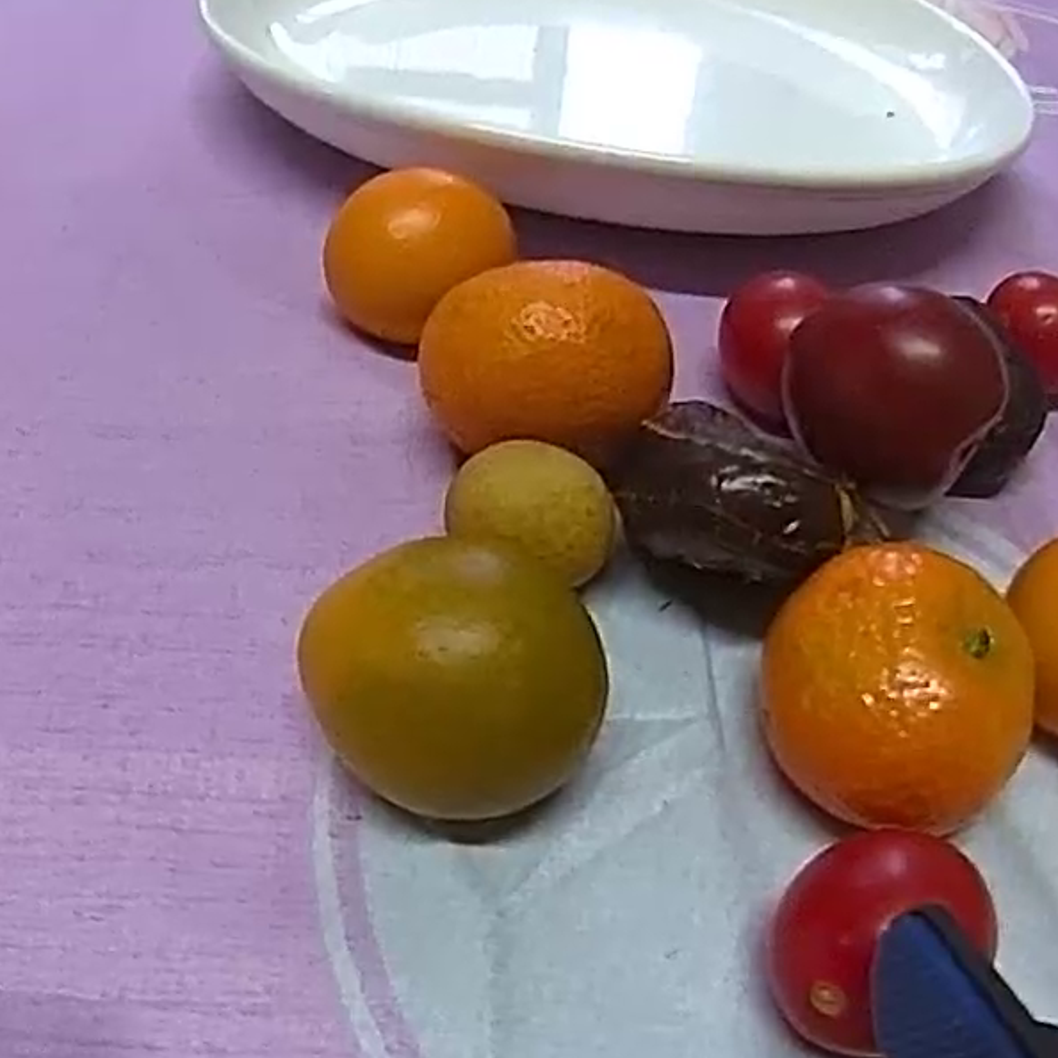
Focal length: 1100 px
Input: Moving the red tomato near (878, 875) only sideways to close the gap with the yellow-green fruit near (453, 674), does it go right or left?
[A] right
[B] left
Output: [B] left
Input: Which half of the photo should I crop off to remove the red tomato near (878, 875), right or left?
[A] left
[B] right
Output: [B] right
